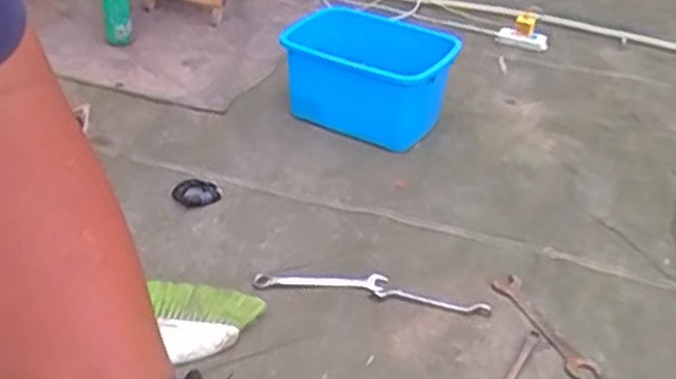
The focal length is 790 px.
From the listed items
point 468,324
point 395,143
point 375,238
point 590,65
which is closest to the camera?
point 468,324

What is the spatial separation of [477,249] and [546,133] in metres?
0.519

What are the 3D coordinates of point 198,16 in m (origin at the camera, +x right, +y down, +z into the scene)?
(-0.428, -0.530, 2.436)

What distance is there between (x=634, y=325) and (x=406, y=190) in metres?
0.548

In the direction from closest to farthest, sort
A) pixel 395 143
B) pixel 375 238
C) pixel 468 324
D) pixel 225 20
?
pixel 468 324
pixel 375 238
pixel 395 143
pixel 225 20

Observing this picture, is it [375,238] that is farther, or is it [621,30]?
[621,30]

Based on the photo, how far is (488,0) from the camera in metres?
2.439

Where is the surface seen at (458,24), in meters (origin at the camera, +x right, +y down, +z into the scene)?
(0.349, -0.477, 2.348)

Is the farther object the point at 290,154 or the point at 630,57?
the point at 630,57

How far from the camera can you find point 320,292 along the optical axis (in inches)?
58.00

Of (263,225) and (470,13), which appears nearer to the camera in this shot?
(263,225)

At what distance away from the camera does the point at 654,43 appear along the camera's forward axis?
7.653ft

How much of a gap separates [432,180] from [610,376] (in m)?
0.608

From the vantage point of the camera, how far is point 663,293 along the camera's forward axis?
1.492m

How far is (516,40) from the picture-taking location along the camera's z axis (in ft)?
7.541

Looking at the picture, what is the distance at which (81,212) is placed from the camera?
0.931 feet

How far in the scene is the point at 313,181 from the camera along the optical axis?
1.773 meters

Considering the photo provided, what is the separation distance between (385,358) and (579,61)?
1274 mm

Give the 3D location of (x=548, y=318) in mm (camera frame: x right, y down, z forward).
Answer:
(371, 229, 1421)

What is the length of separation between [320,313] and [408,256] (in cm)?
24.2

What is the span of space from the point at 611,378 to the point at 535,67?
3.895 ft

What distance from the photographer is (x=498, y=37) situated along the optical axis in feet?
7.678

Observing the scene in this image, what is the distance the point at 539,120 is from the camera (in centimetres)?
200.7
